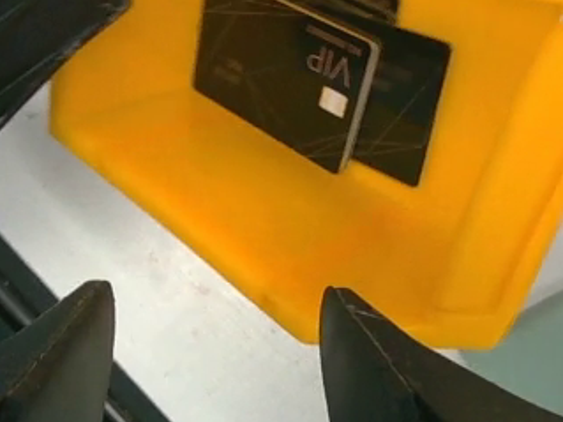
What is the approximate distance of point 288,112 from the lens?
0.273m

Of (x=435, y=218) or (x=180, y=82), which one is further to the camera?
(x=180, y=82)

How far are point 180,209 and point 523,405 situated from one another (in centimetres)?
16.7

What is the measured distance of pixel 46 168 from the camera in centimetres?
38.2

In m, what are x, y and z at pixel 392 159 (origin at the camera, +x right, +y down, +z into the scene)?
(0.040, -0.019, 0.256)

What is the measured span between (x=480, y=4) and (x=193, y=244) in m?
0.119

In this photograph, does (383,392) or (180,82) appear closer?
(383,392)

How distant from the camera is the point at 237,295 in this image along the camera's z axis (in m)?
0.372

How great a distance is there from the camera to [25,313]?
39.4 cm

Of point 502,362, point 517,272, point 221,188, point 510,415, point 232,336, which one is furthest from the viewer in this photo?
point 232,336

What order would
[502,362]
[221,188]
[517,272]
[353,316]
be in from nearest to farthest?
[353,316] → [517,272] → [221,188] → [502,362]

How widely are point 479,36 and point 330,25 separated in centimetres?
5.3

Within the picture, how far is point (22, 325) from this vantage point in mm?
395

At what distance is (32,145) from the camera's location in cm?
38.2

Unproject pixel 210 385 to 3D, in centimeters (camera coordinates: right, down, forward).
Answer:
(-3.9, 9.6, 37.9)

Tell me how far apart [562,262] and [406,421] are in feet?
0.947

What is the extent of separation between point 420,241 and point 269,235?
0.055 m

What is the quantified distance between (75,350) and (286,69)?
0.591 ft

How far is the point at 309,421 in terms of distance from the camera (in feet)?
1.219

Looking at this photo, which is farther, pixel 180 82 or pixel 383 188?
pixel 180 82

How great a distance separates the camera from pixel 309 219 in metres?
0.248

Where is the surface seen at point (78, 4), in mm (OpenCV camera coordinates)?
(-70, -71, 233)

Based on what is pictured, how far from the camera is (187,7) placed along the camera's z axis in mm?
274
